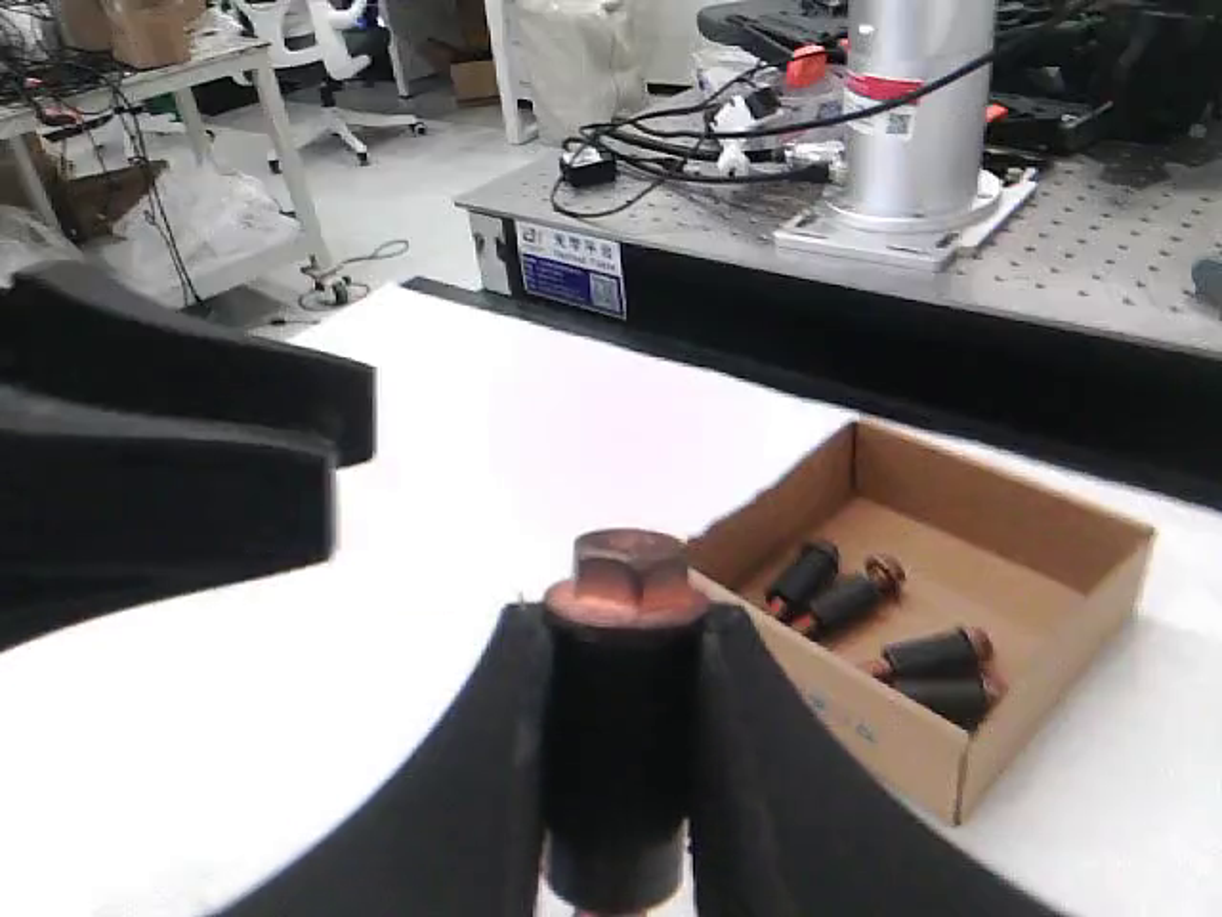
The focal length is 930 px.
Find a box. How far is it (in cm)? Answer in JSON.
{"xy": [1007, 554], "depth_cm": 46.3}
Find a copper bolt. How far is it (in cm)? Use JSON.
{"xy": [631, 572], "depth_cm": 10.7}
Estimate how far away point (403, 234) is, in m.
2.96
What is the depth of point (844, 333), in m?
0.64
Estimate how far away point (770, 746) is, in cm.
8.9
